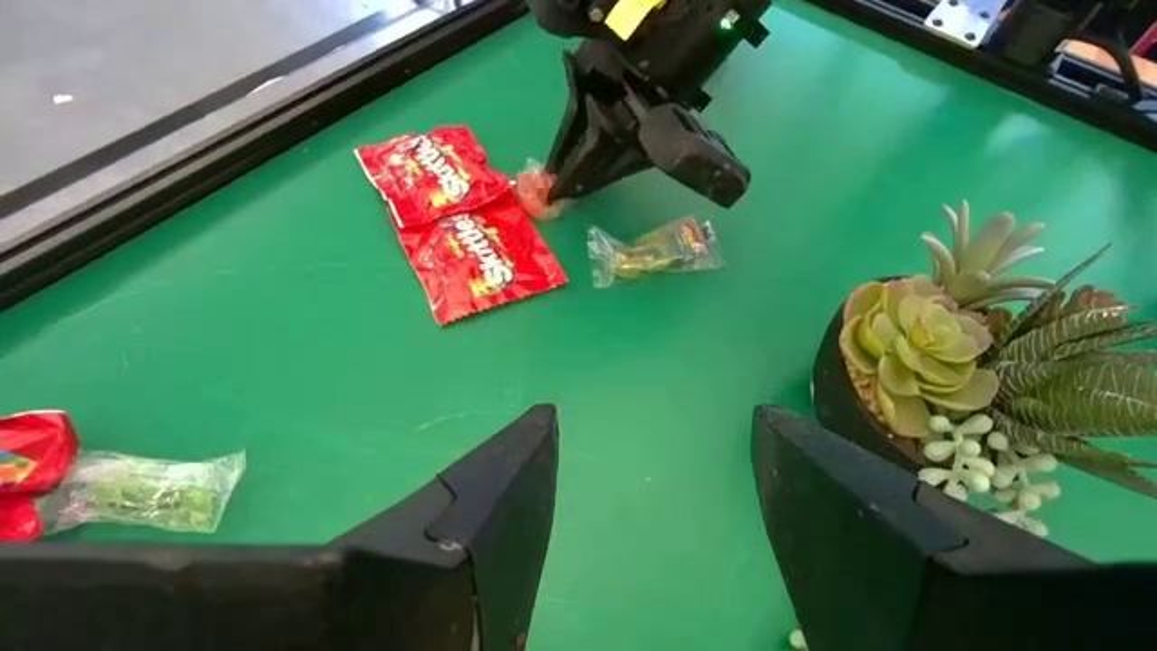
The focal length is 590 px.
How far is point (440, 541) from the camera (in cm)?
6.1
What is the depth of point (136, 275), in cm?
29.5
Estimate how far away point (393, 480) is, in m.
0.253
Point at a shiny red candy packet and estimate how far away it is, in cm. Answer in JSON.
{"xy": [431, 178], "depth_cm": 34.8}
